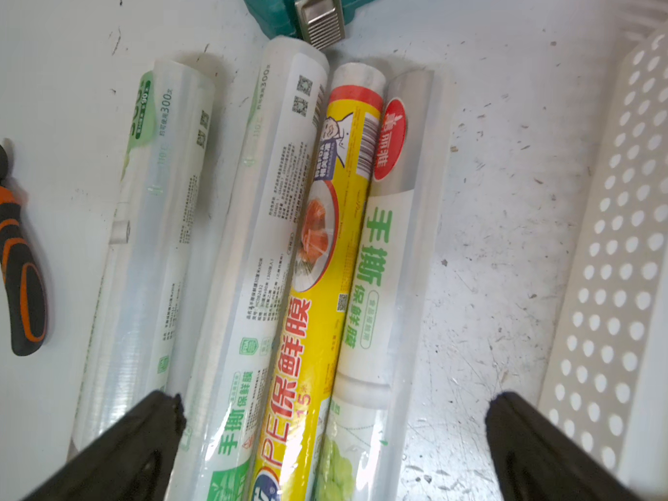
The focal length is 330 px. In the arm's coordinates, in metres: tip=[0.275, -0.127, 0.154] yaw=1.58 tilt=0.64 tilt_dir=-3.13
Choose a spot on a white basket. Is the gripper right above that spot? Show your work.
White basket: at (622, 384)
Where the gripper would land: (335, 341)
Error right in the picture ~ 0.141 m
Error up in the picture ~ -0.013 m
Picture right, in the arm's axes = (cos(yaw), sin(yaw)) = (cos(1.58), sin(1.58)) = (-0.009, 1.000)
Picture up, in the arm's axes = (-sin(yaw), cos(yaw)) = (-1.000, -0.009)
Move = error right * picture right + error up * picture up = 0.141 * (-0.009, 1.000) + (-0.013) * (-1.000, -0.009) = (0.012, 0.141) m
Goal = tip + move = (0.275, -0.127) + (0.012, 0.141) = (0.287, 0.014) m
Distance to move = sqrt(0.012**2 + 0.141**2) = 0.142 m
Lined up (within 0.02 m)? 0.142 >= 0.02, so no
